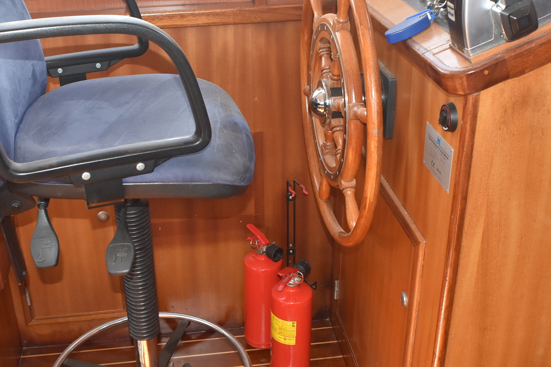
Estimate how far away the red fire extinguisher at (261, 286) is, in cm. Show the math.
Edges: (260, 231), (254, 347)
Real size ≈ 34.4 cm
Apparent size = √((260 − 254)² + (347 − 231)²) = 116 px
Focal length ≈ 670 px
Depth = focal length × real size ÷ apparent size = 670 × 34.4 ÷ 116 = 198.7 cm
